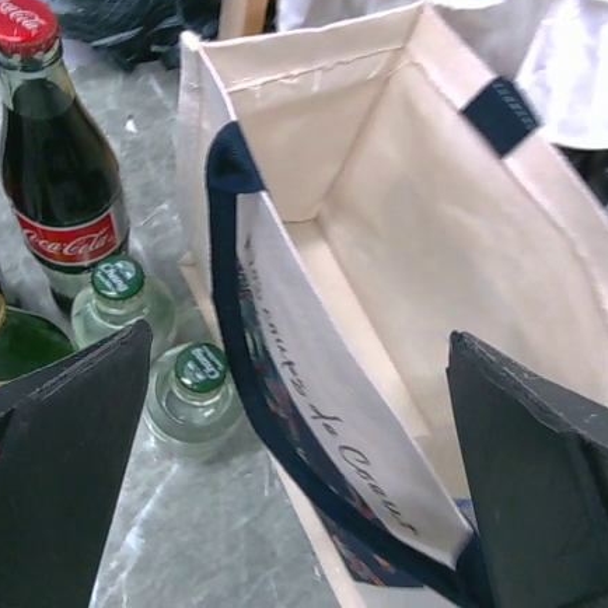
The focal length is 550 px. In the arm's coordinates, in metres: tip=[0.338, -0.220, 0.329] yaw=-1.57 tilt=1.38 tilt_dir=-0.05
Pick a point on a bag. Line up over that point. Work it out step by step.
Bag: at (385, 201)
Where the gripper would land: (204, 484)
Offset right in the image ≈ 0.104 m
Offset up in the image ≈ 0.194 m
Image right, in the arm's axes = (cos(yaw), sin(yaw)) = (cos(-1.57), sin(-1.57)) = (0.001, -1.000)
Image up, in the arm's axes = (-sin(yaw), cos(yaw)) = (1.000, 0.001)
Move = offset right · image right + offset up · image up = 0.104 · (0.001, -1.000) + 0.194 · (1.000, 0.001) = (0.194, -0.104) m
New position = tip + move = (0.338, -0.220) + (0.194, -0.104) = (0.532, -0.324) m
Distance to move = √(0.194² + (-0.104)²) = 0.220 m
Lined up to begin with (within 0.02 m)? 0.220 ≥ 0.02, so no
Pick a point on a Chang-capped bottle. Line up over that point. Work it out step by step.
Chang-capped bottle: at (121, 296)
Where the gripper would land: (204, 484)
Offset right in the image ≈ -0.066 m
Offset up in the image ≈ 0.071 m
Image right, in the arm's axes = (cos(yaw), sin(yaw)) = (cos(-1.57), sin(-1.57)) = (0.001, -1.000)
Image up, in the arm's axes = (-sin(yaw), cos(yaw)) = (1.000, 0.001)
Move = offset right · image right + offset up · image up = -0.066 · (0.001, -1.000) + 0.071 · (1.000, 0.001) = (0.071, 0.066) m
New position = tip + move = (0.338, -0.220) + (0.071, 0.066) = (0.409, -0.154) m
Distance to move = √(0.071² + 0.066²) = 0.097 m
Lined up to begin with (within 0.02 m)? 0.097 ≥ 0.02, so no
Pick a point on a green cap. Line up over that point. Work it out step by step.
Green cap: at (202, 366)
Where the gripper would land: (204, 484)
Offset right in the image ≈ -0.019 m
Offset up in the image ≈ 0.037 m
Image right, in the arm's axes = (cos(yaw), sin(yaw)) = (cos(-1.57), sin(-1.57)) = (0.001, -1.000)
Image up, in the arm's axes = (-sin(yaw), cos(yaw)) = (1.000, 0.001)
Move = offset right · image right + offset up · image up = -0.019 · (0.001, -1.000) + 0.037 · (1.000, 0.001) = (0.037, 0.019) m
New position = tip + move = (0.338, -0.220) + (0.037, 0.019) = (0.375, -0.201) m
Distance to move = √(0.037² + 0.019²) = 0.042 m
Lined up to begin with (within 0.02 m)? 0.042 ≥ 0.02, so no
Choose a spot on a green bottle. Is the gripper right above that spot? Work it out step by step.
Green bottle: at (3, 342)
Where the gripper would land: (204, 484)
Offset right in the image ≈ -0.120 m
Offset up in the image ≈ 0.045 m
Image right, in the arm's axes = (cos(yaw), sin(yaw)) = (cos(-1.57), sin(-1.57)) = (0.001, -1.000)
Image up, in the arm's axes = (-sin(yaw), cos(yaw)) = (1.000, 0.001)
Move = offset right · image right + offset up · image up = -0.120 · (0.001, -1.000) + 0.045 · (1.000, 0.001) = (0.045, 0.120) m
New position = tip + move = (0.338, -0.220) + (0.045, 0.120) = (0.383, -0.100) m
Distance to move = √(0.045² + 0.120²) = 0.128 m
Lined up (within 0.02 m)? 0.128 ≥ 0.02, so no
